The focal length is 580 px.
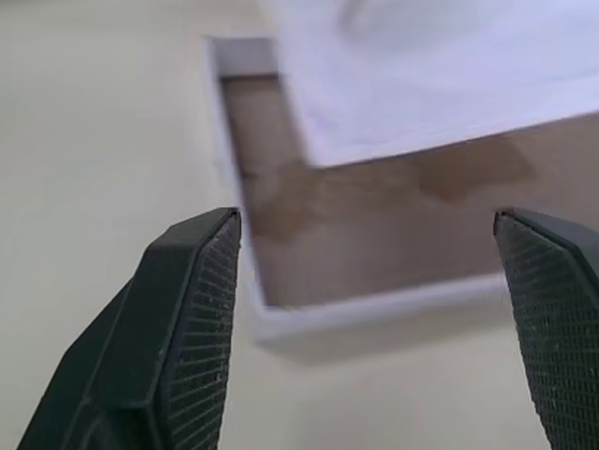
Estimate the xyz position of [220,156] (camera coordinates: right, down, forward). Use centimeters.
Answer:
(-2.5, -2.2, 18.3)

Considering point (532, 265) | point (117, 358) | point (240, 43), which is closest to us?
point (117, 358)

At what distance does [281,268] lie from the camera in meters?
0.166

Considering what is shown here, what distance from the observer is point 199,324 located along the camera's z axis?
71 mm

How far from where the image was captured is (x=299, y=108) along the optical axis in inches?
5.70

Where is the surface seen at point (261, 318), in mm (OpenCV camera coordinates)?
(-10, 25, 156)

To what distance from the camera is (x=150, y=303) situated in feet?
0.226

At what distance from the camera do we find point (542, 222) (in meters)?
0.086

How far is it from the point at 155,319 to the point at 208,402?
15 millimetres

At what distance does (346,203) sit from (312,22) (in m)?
0.055

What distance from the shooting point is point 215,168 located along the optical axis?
181 millimetres

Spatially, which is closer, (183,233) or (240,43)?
(183,233)

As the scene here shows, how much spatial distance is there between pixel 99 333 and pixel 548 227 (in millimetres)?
62

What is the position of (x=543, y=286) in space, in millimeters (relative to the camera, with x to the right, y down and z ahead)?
(35, 9, 81)

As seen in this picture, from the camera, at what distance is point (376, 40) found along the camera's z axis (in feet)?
0.518

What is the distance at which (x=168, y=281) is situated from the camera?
0.071 meters

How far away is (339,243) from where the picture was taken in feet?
0.565

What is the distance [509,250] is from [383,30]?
8.6cm

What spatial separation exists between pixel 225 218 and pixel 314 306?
0.071m

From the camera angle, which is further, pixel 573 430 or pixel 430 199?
pixel 430 199

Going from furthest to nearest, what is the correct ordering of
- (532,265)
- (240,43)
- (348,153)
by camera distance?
1. (240,43)
2. (348,153)
3. (532,265)

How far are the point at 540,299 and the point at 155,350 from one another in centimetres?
5.4

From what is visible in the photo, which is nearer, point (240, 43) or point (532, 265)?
point (532, 265)
